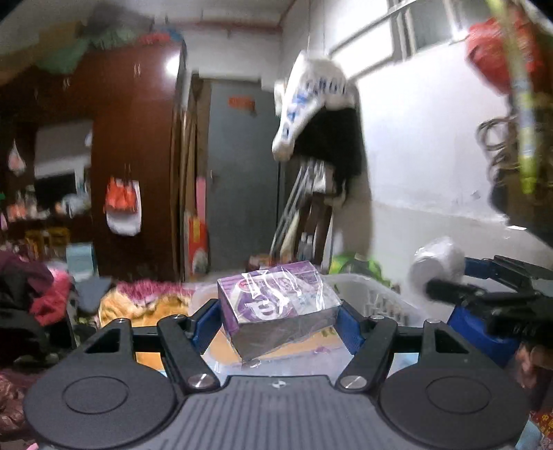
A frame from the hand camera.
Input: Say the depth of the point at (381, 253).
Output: 1.154 m
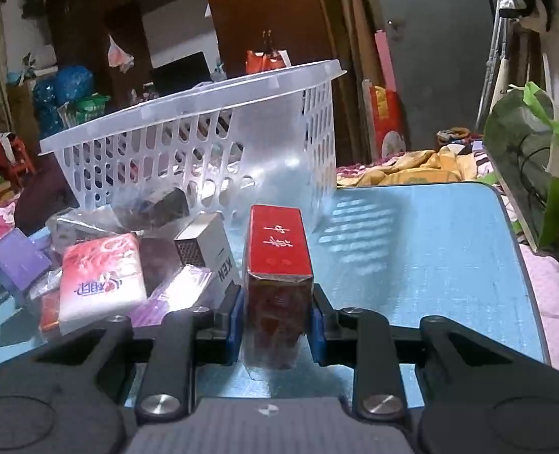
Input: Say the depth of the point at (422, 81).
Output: 2.282 m
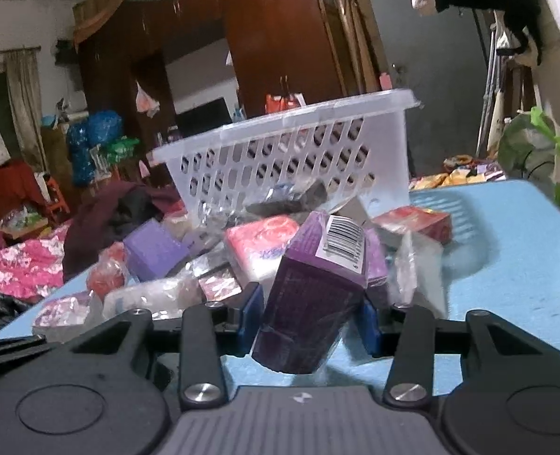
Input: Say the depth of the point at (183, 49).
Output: 2.922 m
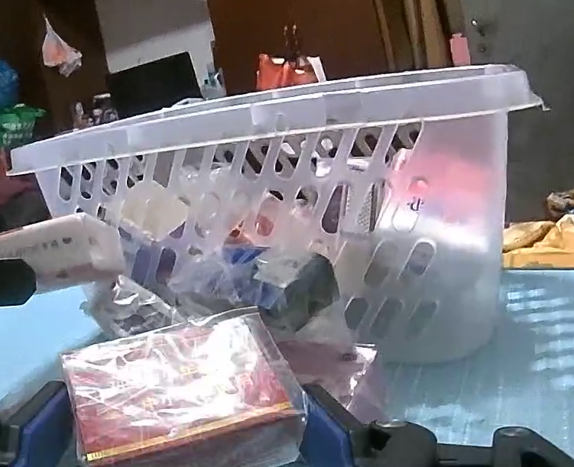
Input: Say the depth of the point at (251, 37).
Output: 2.465 m
